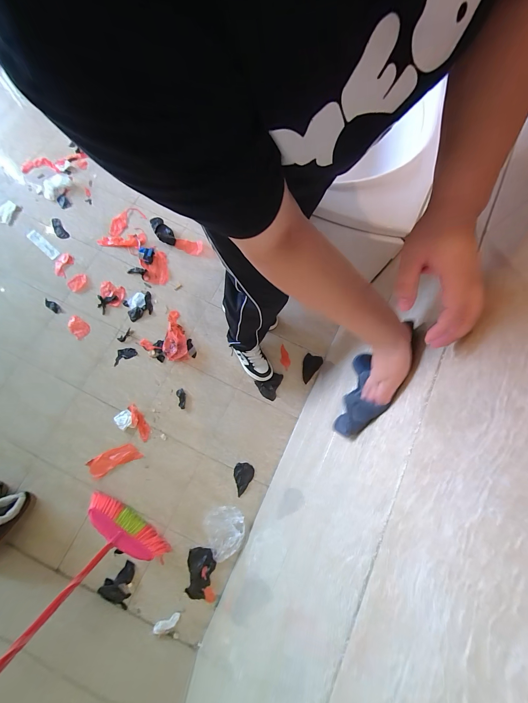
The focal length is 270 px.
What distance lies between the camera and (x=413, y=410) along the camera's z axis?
349 mm

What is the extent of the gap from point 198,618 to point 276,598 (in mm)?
903

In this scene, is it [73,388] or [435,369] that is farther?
[73,388]

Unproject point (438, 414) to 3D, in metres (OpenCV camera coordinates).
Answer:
(0.191, 0.069, 0.298)

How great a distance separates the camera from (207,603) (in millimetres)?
1095

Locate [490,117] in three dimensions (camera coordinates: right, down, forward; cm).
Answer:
(21.9, -22.6, 26.3)

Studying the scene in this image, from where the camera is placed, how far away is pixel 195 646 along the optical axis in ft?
3.606

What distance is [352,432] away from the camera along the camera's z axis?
0.480 metres

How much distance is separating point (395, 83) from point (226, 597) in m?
1.462

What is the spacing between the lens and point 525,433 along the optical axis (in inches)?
7.75

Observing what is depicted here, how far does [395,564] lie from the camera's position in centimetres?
26.4

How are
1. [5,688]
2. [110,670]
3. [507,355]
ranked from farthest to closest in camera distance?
[110,670] → [5,688] → [507,355]

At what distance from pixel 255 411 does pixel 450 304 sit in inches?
37.81

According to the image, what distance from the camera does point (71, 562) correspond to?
1197 millimetres

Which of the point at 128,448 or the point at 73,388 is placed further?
the point at 73,388

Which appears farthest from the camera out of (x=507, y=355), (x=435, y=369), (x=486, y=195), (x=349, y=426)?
(x=349, y=426)

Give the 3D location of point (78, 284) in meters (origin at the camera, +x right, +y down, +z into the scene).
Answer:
(-0.886, -0.319, 1.298)

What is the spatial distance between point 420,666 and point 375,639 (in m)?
0.063

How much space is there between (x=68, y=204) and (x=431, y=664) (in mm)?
2025

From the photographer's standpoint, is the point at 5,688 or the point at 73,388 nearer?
the point at 5,688

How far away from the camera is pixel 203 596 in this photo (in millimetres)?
1093

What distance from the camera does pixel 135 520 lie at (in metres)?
1.120

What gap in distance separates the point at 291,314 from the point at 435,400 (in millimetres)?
955
